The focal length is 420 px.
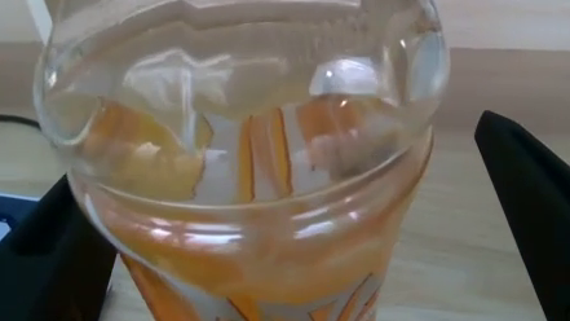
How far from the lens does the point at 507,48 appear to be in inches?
15.21

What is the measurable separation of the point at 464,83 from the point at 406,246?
18.4 centimetres

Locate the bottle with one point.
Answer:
[247, 172]

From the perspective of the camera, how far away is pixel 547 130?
0.979 feet

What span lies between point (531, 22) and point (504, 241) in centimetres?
23.5

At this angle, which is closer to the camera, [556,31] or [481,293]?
[481,293]

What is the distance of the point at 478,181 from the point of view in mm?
265

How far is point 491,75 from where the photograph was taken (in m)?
0.357

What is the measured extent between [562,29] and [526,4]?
0.041 m

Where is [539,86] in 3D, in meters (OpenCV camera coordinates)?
(0.210, -0.061, 0.340)

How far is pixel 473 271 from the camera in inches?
8.71

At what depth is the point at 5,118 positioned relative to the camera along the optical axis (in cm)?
35.5

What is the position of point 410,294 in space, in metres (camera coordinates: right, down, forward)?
(0.064, 0.068, 0.214)

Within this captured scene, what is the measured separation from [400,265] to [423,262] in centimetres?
1.3

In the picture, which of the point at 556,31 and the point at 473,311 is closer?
the point at 473,311

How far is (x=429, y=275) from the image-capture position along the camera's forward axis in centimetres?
22.2

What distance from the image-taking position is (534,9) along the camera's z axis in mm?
356
